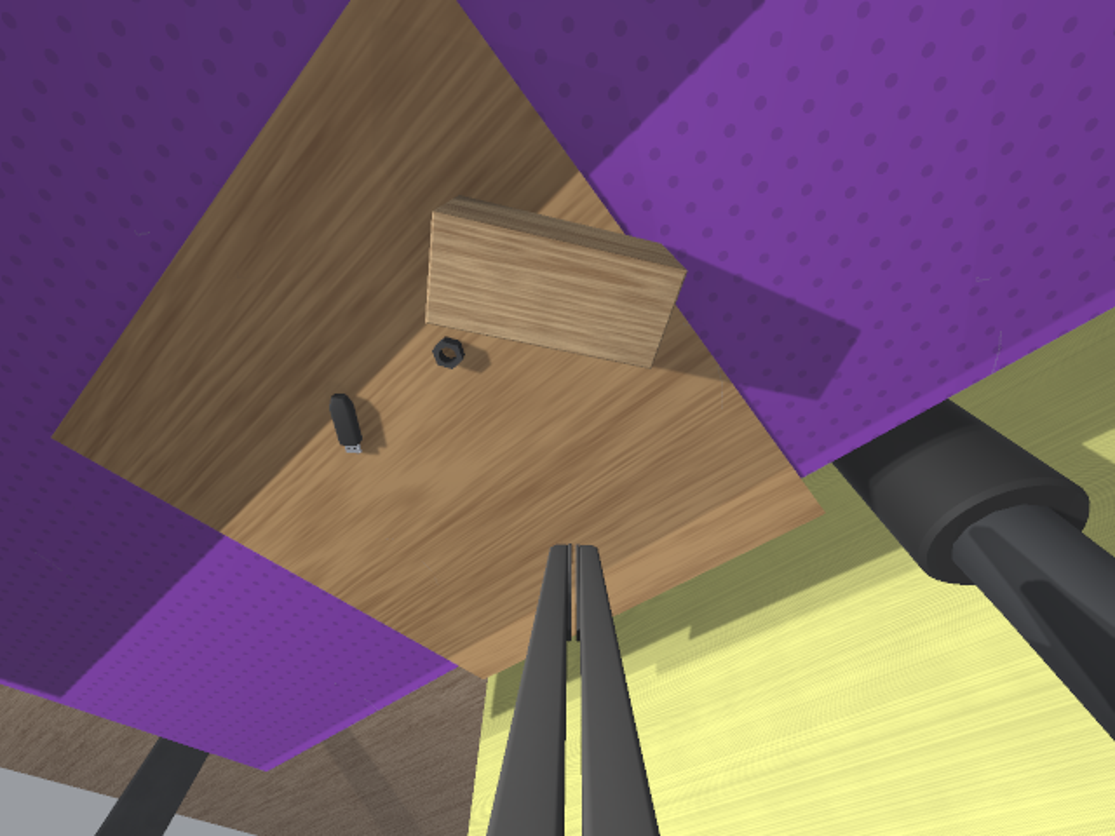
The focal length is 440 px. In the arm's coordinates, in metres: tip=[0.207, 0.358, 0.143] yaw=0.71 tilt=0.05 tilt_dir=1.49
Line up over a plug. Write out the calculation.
Plug: at (345, 422)
Spot straight below the gripper: (565, 344)
Gap right in the picture: about -0.115 m
Gap up in the picture: about -0.038 m
Picture right, in the arm's axes = (cos(yaw), sin(yaw)) = (cos(0.71), sin(0.71)) = (0.758, 0.652)
Picture up, in the arm's axes = (-sin(yaw), cos(yaw)) = (-0.652, 0.758)
Move = gap right * picture right + gap up * picture up = -0.115 * (0.758, 0.652) + (-0.038) * (-0.652, 0.758) = (-0.062, -0.104) m
Goal = tip + move = (0.207, 0.358) + (-0.062, -0.104) = (0.145, 0.254) m
Distance to move = sqrt((-0.062)^2 + (-0.104)^2) = 0.121 m
Lined up before the move (within 0.02 m)? 0.121 >= 0.02, so no
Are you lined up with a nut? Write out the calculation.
Nut: at (453, 347)
Spot straight below the gripper: (565, 344)
Gap right in the picture: about -0.053 m
Gap up in the picture: about 0.002 m
Picture right, in the arm's axes = (cos(yaw), sin(yaw)) = (cos(0.71), sin(0.71)) = (0.758, 0.652)
Picture up, in the arm's axes = (-sin(yaw), cos(yaw)) = (-0.652, 0.758)
Move = gap right * picture right + gap up * picture up = -0.053 * (0.758, 0.652) + 0.002 * (-0.652, 0.758) = (-0.041, -0.033) m
Goal = tip + move = (0.207, 0.358) + (-0.041, -0.033) = (0.166, 0.325) m
Distance to move = sqrt((-0.041)^2 + (-0.033)^2) = 0.053 m
Lined up (within 0.02 m)? 0.053 >= 0.02, so no
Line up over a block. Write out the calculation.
Block: at (549, 283)
Spot straight below the gripper: (565, 344)
Gap right in the picture: about -0.006 m
Gap up in the picture: about 0.044 m
Picture right, in the arm's axes = (cos(yaw), sin(yaw)) = (cos(0.71), sin(0.71)) = (0.758, 0.652)
Picture up, in the arm's axes = (-sin(yaw), cos(yaw)) = (-0.652, 0.758)
Move = gap right * picture right + gap up * picture up = -0.006 * (0.758, 0.652) + 0.044 * (-0.652, 0.758) = (-0.033, 0.029) m
Goal = tip + move = (0.207, 0.358) + (-0.033, 0.029) = (0.174, 0.387) m
Distance to move = sqrt((-0.033)^2 + 0.029^2) = 0.044 m
Lined up before the move (within 0.02 m)? 0.044 >= 0.02, so no
